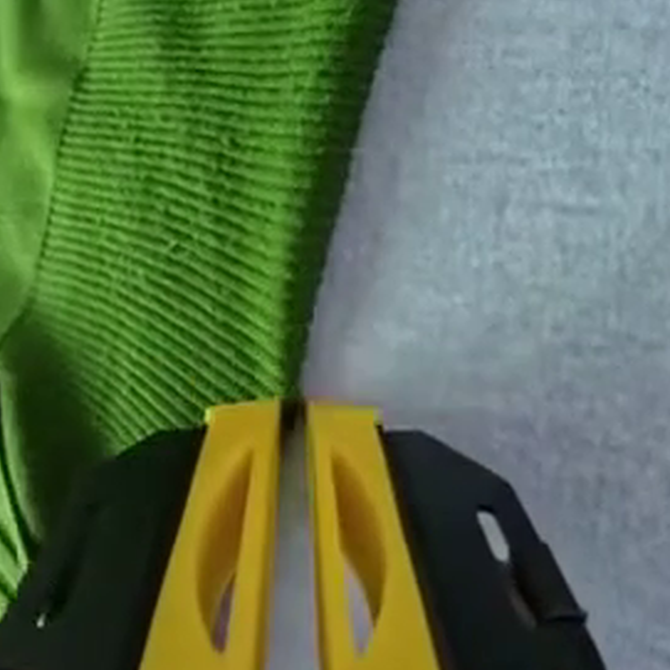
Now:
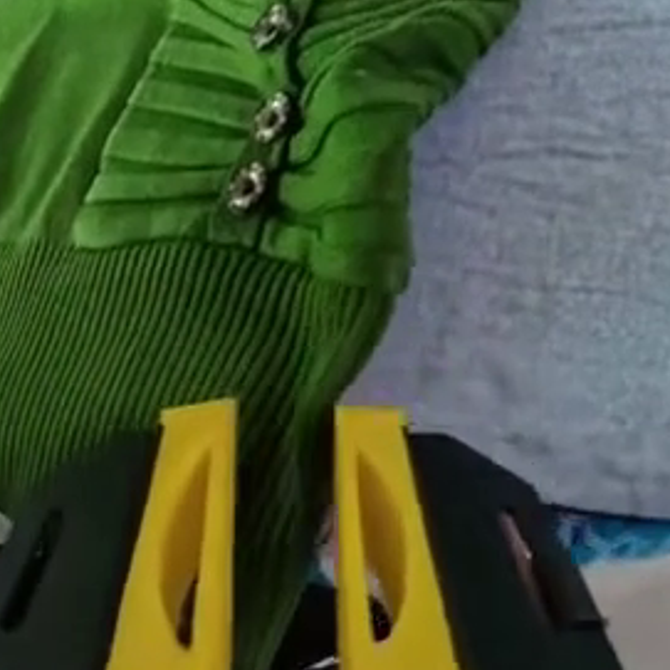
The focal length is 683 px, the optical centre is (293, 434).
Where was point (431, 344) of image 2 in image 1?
out of view
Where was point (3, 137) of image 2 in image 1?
out of view
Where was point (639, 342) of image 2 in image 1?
out of view
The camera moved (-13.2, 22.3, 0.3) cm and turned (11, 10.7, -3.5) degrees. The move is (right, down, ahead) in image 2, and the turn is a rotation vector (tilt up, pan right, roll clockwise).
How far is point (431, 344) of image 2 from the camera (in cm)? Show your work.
Match in image 1: out of view, so can't triangulate
Estimated depth: about 17.7 cm
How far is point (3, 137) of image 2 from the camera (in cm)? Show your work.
Match in image 1: out of view, so can't triangulate
Estimated depth: about 29.9 cm
